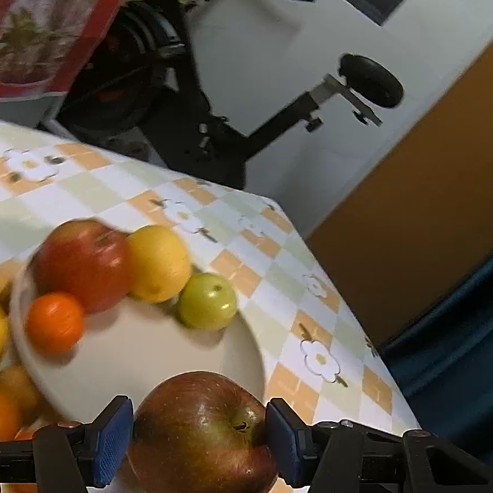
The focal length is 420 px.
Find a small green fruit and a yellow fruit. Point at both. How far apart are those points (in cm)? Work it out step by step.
Small green fruit: pixel (209, 300), depth: about 32.2 cm
Yellow fruit: pixel (158, 263), depth: about 30.0 cm
Offset across the image: about 4.5 cm
Depth offset = 32.2 - 30.0 = 2.2 cm
Distance = sqrt(offset across the image^2 + depth offset^2) = sqrt(4.5^2 + 2.2^2) = 5.0 cm
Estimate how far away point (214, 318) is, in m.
0.326
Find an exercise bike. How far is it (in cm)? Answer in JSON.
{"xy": [201, 100], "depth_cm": 100.7}
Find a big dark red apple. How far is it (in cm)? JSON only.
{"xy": [203, 445], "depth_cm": 13.4}
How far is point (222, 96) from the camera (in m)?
1.354
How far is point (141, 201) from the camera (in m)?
0.439
